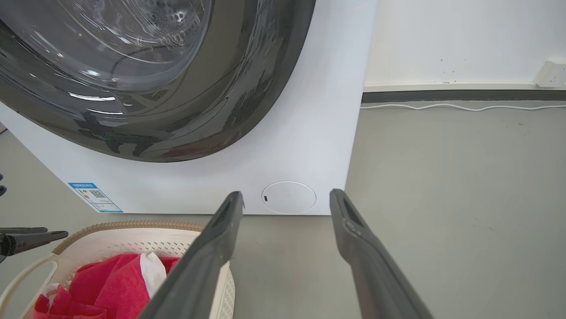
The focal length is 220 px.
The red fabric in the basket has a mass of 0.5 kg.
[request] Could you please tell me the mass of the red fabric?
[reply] The red fabric has a mass of 0.5 kg.
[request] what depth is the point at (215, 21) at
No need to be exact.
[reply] In this image, the depth of the point at (215, 21) is roughly 0.19 meters.
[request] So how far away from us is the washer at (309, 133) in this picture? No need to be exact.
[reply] The depth at the washer at (309, 133) is 0.31 meters.
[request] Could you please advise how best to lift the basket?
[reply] Gently, by its rim or handle.
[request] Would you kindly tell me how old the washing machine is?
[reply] I'm sorry, but I can't tell the machine's age from a photo.
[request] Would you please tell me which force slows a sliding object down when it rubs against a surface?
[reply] Friction is the force that slows it down.
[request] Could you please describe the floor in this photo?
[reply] It is a plain, smooth floor in a greyish colour.
